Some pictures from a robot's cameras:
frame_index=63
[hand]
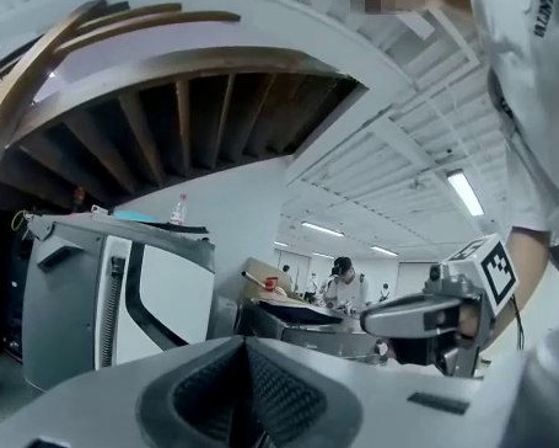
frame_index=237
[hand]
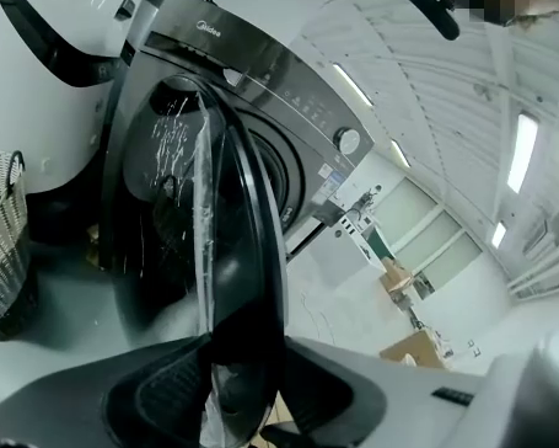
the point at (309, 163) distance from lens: 0.5 metres.
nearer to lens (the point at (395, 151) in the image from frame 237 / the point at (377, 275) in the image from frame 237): The point at (377, 275) in the image from frame 237.
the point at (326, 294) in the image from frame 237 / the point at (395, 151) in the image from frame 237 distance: 4.6 metres.
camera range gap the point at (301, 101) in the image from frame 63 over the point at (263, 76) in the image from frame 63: 0.5 metres.
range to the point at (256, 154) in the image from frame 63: 2.0 metres.
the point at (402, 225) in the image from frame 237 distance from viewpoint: 4.9 metres.
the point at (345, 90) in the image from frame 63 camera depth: 1.4 metres.
